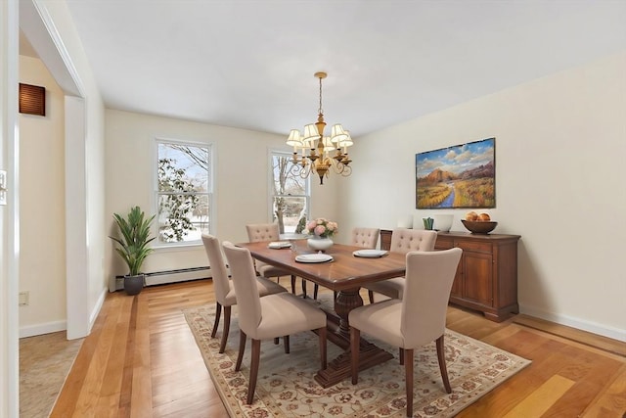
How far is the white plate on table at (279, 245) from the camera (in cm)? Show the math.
Edges: (267, 245), (291, 245)
Physical size ≈ 25.6 cm
Size in pixels = 291 - 267 = 24 px
Focal length ≈ 290 px
Distance = focal length · physical size / size in pixels = 290 · 25.6 / 24 = 309.3 cm
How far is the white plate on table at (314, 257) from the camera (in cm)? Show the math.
Edges: (294, 259), (333, 257)
Physical size ≈ 30.8 cm
Size in pixels = √((333 - 294)² + (259 - 257)²) = 39 px
Distance = focal length · physical size / size in pixels = 290 · 30.8 / 39 = 229.0 cm
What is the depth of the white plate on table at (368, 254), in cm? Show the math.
Edges: (352, 253), (387, 253)
Physical size ≈ 30.5 cm
Size in pixels = 387 - 352 = 35 px
Distance = focal length · physical size / size in pixels = 290 · 30.5 / 35 = 252.7 cm
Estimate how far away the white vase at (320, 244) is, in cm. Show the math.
Edges: (307, 243), (333, 244)
Physical size ≈ 25.4 cm
Size in pixels = √((333 - 307)² + (244 - 243)²) = 26 px
Distance = focal length · physical size / size in pixels = 290 · 25.4 / 26 = 283.3 cm
